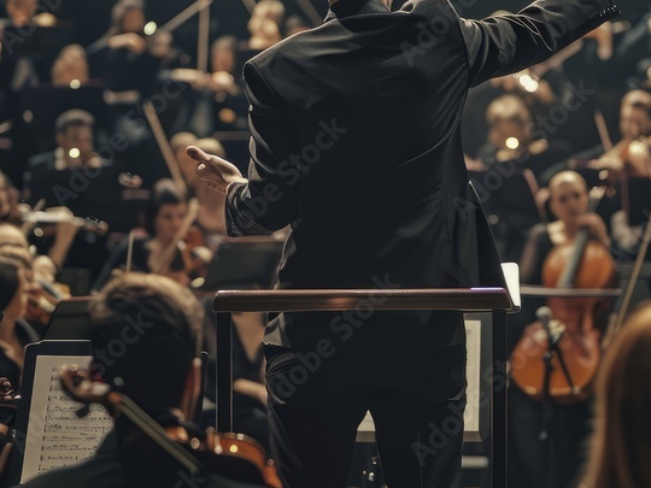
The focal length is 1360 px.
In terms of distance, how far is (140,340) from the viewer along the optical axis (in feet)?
6.55

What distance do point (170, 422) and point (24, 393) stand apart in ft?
4.17

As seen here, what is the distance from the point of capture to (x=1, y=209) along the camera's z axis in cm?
715

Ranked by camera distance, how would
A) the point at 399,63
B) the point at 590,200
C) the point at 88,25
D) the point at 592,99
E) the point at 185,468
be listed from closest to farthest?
the point at 185,468, the point at 399,63, the point at 590,200, the point at 592,99, the point at 88,25

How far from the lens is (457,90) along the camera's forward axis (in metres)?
2.30

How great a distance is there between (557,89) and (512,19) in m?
6.63

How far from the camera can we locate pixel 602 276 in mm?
6230

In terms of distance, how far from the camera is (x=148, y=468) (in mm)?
1906

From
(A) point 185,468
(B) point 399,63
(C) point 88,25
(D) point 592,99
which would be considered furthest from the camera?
(C) point 88,25

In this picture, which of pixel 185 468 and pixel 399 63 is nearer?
pixel 185 468

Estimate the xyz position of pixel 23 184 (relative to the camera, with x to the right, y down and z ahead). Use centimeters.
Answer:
(-180, -35, 818)

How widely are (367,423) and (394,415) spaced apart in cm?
137

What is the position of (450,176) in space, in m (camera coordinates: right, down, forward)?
(0.22, -0.12, 2.33)

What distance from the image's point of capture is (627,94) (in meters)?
7.85

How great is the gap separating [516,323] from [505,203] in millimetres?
1274

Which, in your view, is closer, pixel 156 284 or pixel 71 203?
pixel 156 284

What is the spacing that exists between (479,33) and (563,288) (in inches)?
154

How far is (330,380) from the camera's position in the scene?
2269 mm

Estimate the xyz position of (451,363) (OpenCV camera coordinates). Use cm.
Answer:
(21, 20, 228)

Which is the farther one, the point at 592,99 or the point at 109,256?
the point at 592,99

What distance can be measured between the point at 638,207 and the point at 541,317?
1533mm

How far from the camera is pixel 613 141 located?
886 cm

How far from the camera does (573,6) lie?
7.99 ft
